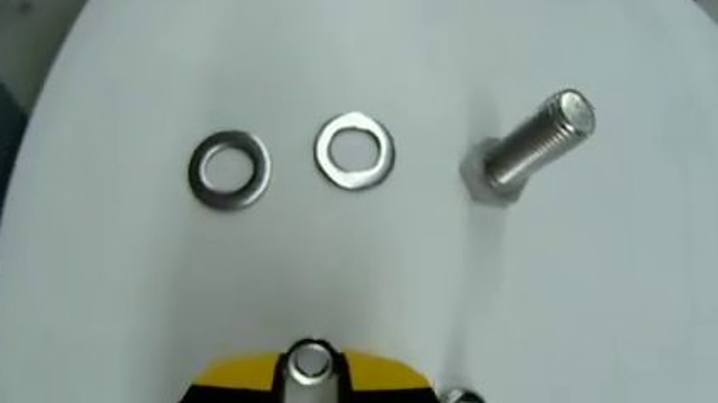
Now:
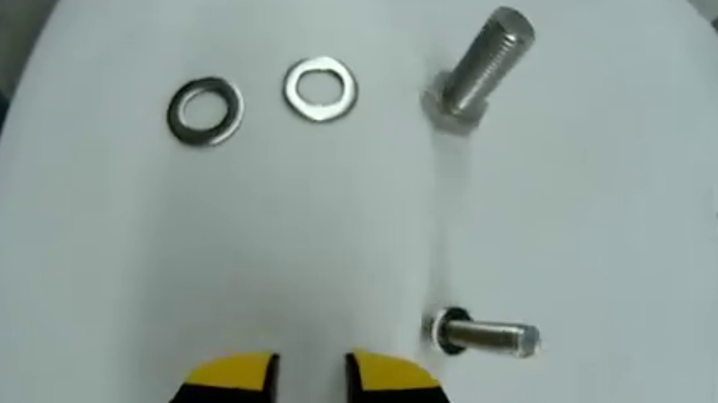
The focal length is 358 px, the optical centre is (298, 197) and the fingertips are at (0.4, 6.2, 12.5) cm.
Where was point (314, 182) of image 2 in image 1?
[341, 260]
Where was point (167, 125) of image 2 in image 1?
[188, 184]
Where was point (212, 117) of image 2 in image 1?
[237, 178]
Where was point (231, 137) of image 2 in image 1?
[257, 202]
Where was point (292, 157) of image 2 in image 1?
[322, 227]
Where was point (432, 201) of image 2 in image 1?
[460, 283]
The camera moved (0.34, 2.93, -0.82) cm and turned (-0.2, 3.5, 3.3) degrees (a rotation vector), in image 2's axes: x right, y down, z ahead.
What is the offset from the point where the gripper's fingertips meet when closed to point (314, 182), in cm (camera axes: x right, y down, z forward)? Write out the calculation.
In image 1: (341, 260)
Lens distortion: small
Without the rotation = (341, 260) rotated by (0.2, -3.5, -3.3) degrees = (322, 256)
Parallax in y = 256 - 182 = 74 px
Pixels from centre = 256 - 197 = 59 px
Depth = (focal length · move down - pixels from centre · move ahead) / parallax = (358 · 2.93 - 59 · (-0.82)) / 74 = (1048.94 - (-48.38)) / 74 = 1097.32 / 74 = 14.8 cm
Right of the camera = (x - centre x) · depth / focal length = (314 - 298) · 14.8 / 358 = 0.7 cm
Down from the camera = (y - centre y) · depth / focal length = (182 - 197) · 14.8 / 358 = -0.6 cm
From the fingertips = (right, down, depth) - fingertips = (0.7, -0.6, 14.8) - (0.4, 6.2, 12.5) = (0.3, -6.8, 2.3) cm
Would the fingertips close on that exact spot? no
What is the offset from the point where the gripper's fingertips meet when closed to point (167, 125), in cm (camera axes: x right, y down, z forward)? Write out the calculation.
In image 1: (188, 184)
Lens distortion: small
Without the rotation = (188, 184) rotated by (0.2, -3.5, -3.3) degrees = (163, 190)
Parallax in y = 190 - 125 = 65 px
Pixels from centre = 190 - 197 = -7 px
Depth = (focal length · move down - pixels from centre · move ahead) / parallax = (358 · 2.93 - (-7) · (-0.82)) / 65 = (1048.94 - 5.74) / 65 = 1043.2 / 65 = 16.0 cm
Right of the camera ≈ -6.2 cm
Down from the camera ≈ -3.4 cm
From the fingertips = (right, down, depth) - fingertips = (-6.2, -3.4, 16.0) - (0.4, 6.2, 12.5) = (-6.6, -9.6, 3.5) cm
Would the fingertips close on that exact spot? no
